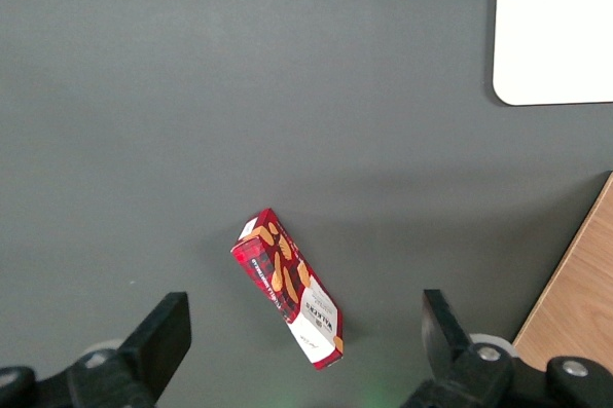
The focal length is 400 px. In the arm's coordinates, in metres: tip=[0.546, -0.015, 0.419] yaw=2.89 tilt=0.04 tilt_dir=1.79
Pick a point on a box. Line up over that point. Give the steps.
Box: at (289, 288)
Spot straight below the gripper: (316, 145)
Gap right in the picture ≈ -0.040 m
Gap up in the picture ≈ -0.185 m
Picture right, in the arm's axes = (cos(yaw), sin(yaw)) = (cos(2.89), sin(2.89)) = (-0.969, 0.249)
Picture up, in the arm's axes = (-sin(yaw), cos(yaw)) = (-0.249, -0.969)
Move = gap right · picture right + gap up · picture up = -0.040 · (-0.969, 0.249) + (-0.185) · (-0.249, -0.969) = (0.085, 0.169) m
New position = tip + move = (0.546, -0.015) + (0.085, 0.169) = (0.631, 0.154) m
Distance to move = √(0.085² + 0.169²) = 0.189 m
Lined up to begin with (within 0.02 m)? 0.189 ≥ 0.02, so no
